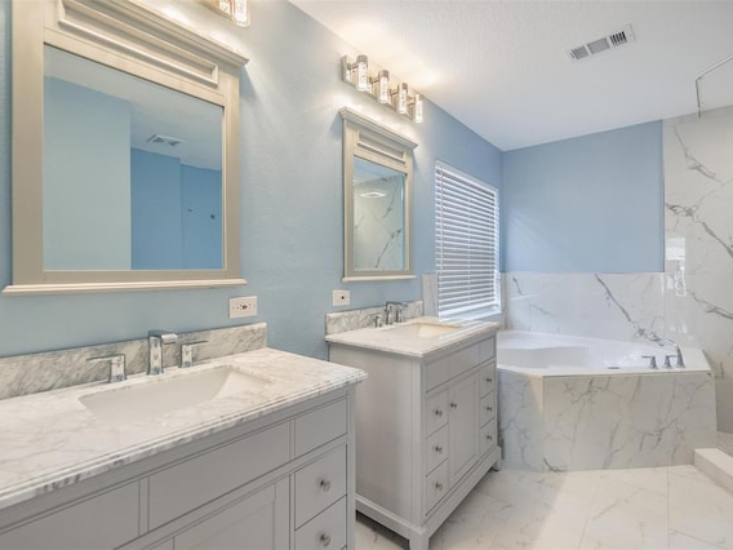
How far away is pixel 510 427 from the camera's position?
2.36 m

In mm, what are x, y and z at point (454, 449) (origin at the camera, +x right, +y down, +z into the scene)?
(430, 853, 1771)

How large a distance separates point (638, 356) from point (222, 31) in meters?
3.54

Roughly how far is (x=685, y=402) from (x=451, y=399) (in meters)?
1.70

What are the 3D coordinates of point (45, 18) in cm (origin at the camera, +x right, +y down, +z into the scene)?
(-89, -71, 101)

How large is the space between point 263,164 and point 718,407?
145 inches

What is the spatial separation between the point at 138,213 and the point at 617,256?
3.58m

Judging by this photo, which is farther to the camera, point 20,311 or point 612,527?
point 612,527

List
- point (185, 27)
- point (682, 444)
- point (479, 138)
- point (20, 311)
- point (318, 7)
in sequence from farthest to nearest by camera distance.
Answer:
point (479, 138), point (682, 444), point (318, 7), point (185, 27), point (20, 311)

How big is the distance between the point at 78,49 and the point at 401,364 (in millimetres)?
1527

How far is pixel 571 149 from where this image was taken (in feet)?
11.3

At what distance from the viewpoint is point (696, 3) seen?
168 cm

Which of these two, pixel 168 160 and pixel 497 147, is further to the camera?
pixel 497 147

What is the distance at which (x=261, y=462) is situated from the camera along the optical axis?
919 mm

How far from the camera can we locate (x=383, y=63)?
216cm

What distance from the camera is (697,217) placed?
9.42 feet

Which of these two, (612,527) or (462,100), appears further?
(462,100)

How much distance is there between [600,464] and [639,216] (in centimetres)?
209

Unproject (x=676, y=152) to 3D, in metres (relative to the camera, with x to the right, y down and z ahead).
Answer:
(2.50, -0.98, 2.93)

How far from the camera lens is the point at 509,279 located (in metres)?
3.76

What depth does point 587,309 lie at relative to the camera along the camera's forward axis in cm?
332

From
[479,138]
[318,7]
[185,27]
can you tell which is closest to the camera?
[185,27]

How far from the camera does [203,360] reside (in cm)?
132
